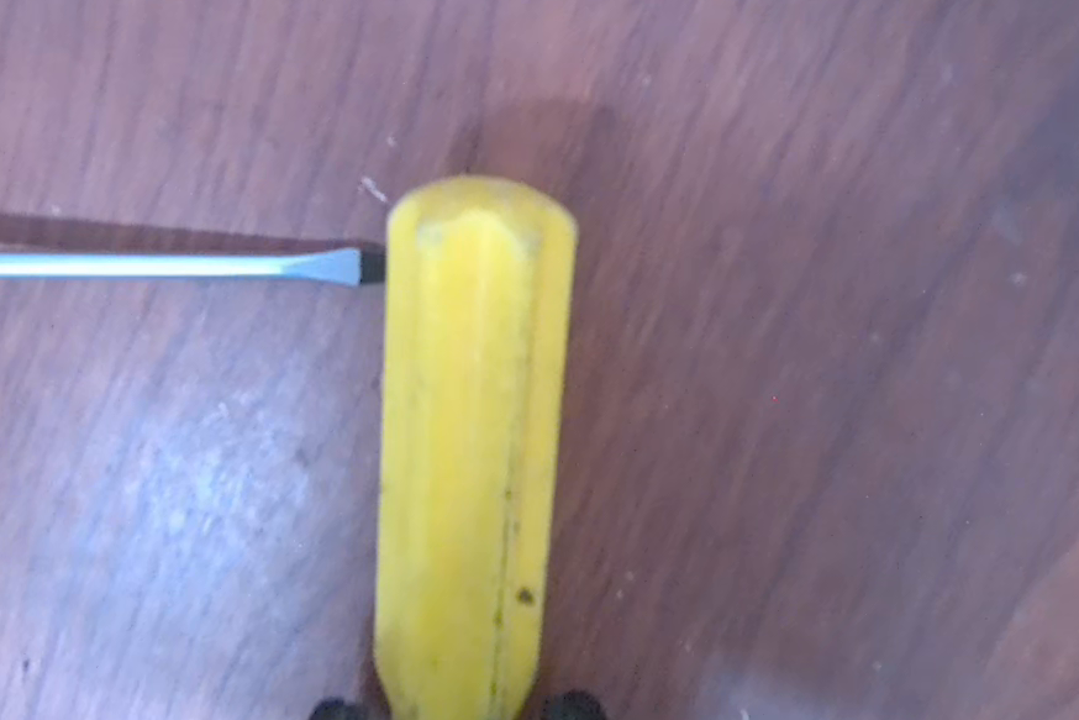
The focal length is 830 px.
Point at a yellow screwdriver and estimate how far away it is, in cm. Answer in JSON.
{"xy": [480, 241], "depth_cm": 7.5}
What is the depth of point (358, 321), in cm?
9.2
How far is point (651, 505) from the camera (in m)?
0.09
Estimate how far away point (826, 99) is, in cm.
8.5
